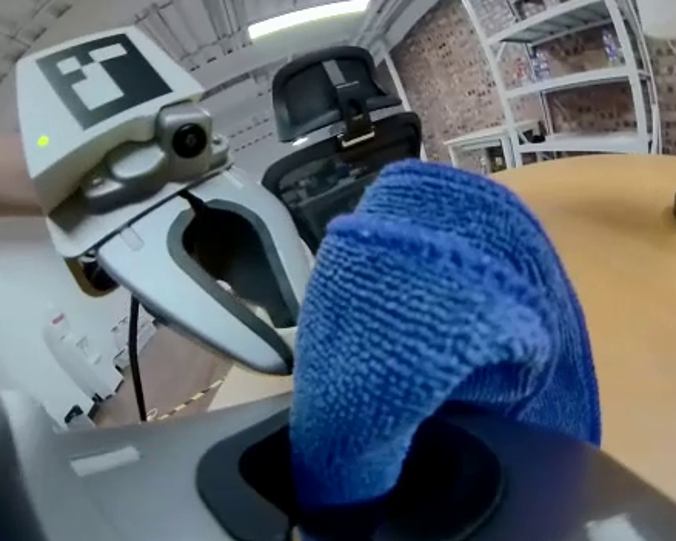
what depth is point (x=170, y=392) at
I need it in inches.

64.0 in

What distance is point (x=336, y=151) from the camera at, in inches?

21.1 in

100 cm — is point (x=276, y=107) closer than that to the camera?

yes

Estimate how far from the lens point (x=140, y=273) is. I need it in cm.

7.9 cm

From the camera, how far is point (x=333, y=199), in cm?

63.3 cm

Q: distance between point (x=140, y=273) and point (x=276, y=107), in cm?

56.1 cm

